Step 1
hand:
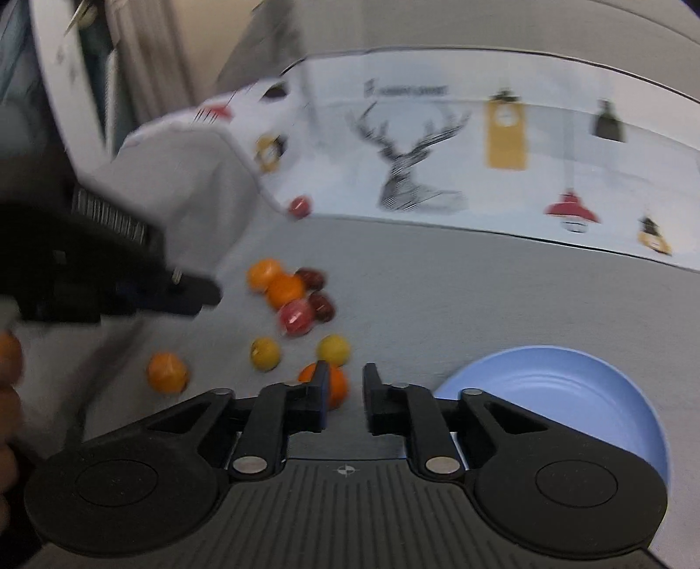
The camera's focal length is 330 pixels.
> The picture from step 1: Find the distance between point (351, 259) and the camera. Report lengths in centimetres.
37
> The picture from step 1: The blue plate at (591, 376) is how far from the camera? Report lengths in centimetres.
20
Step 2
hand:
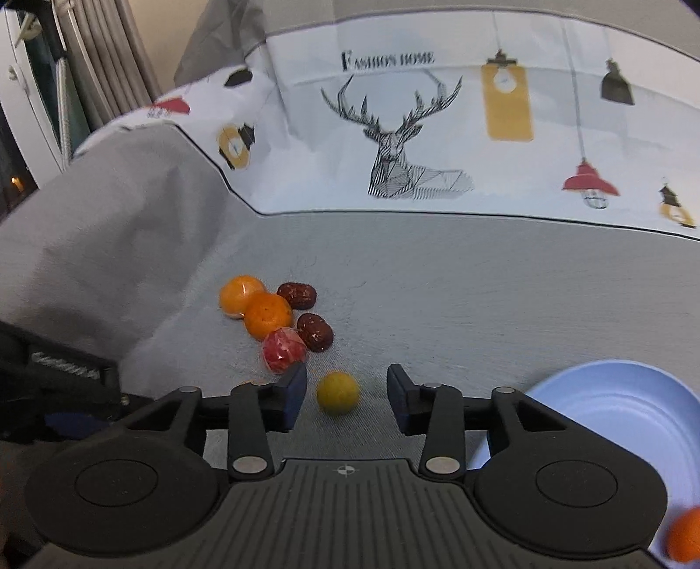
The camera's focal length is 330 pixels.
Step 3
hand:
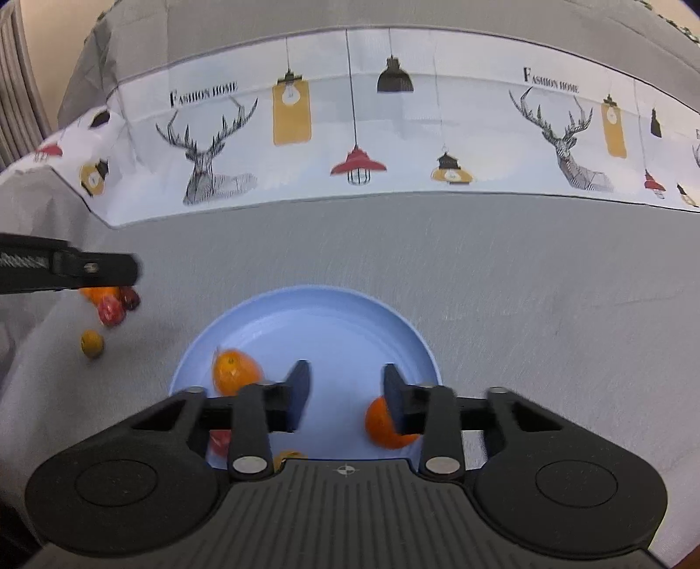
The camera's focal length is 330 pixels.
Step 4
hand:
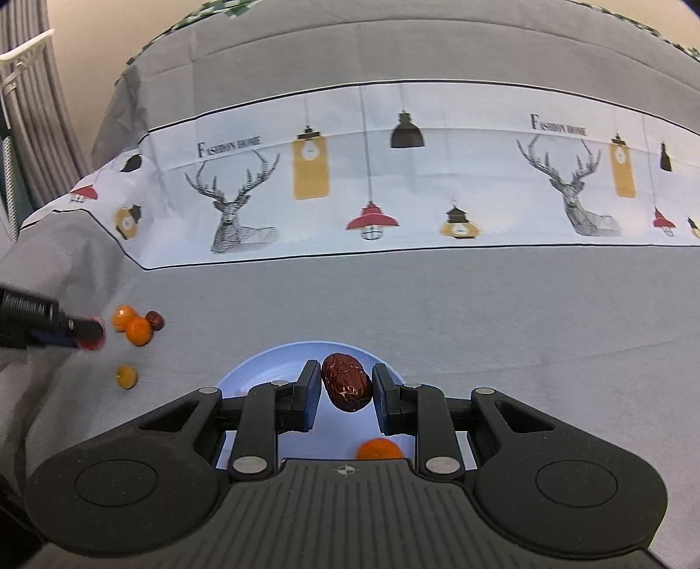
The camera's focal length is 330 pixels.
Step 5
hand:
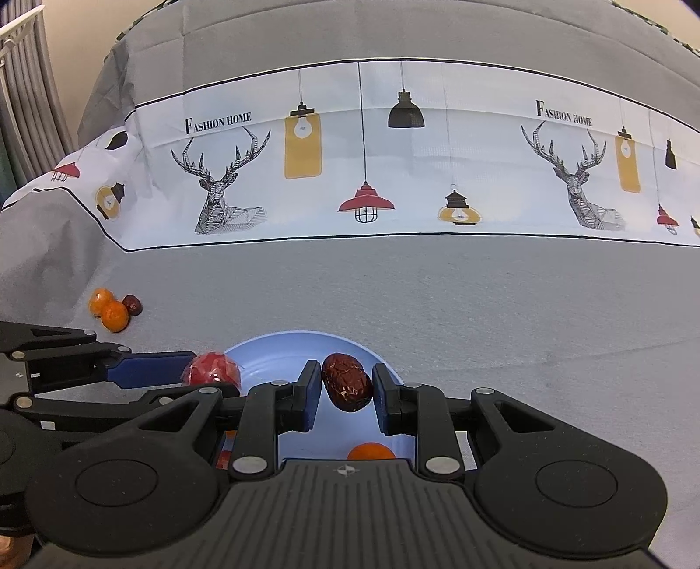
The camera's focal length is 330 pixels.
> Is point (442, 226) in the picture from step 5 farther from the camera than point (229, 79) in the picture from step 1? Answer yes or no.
No
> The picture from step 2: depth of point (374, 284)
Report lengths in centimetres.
28
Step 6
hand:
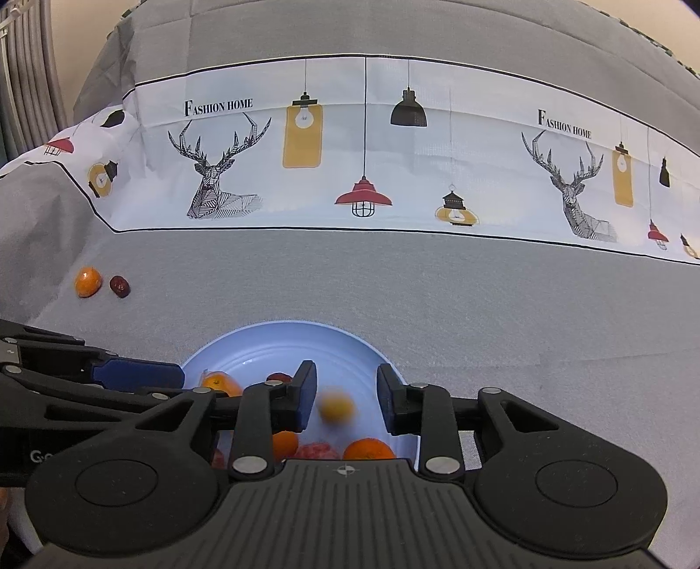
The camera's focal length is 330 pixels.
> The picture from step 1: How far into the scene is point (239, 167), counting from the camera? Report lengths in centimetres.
40
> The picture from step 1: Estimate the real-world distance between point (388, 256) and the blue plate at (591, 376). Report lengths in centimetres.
25
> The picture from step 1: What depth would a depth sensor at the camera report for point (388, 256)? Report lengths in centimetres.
37
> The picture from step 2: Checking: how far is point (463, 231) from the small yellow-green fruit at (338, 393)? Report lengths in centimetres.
20
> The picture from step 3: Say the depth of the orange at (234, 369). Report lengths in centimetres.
22
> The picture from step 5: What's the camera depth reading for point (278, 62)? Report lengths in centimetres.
44
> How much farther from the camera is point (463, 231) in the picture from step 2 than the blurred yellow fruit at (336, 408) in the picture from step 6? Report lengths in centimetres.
6
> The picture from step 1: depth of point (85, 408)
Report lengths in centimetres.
24
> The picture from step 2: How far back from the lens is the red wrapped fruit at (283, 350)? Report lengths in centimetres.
22
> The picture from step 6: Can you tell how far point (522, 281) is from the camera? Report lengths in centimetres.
36
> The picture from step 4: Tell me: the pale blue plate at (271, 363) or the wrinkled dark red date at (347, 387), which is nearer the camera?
wrinkled dark red date
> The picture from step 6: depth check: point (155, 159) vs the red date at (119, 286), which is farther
point (155, 159)
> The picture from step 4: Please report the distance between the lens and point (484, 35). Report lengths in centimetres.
42
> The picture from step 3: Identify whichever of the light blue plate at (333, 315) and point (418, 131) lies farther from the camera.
point (418, 131)
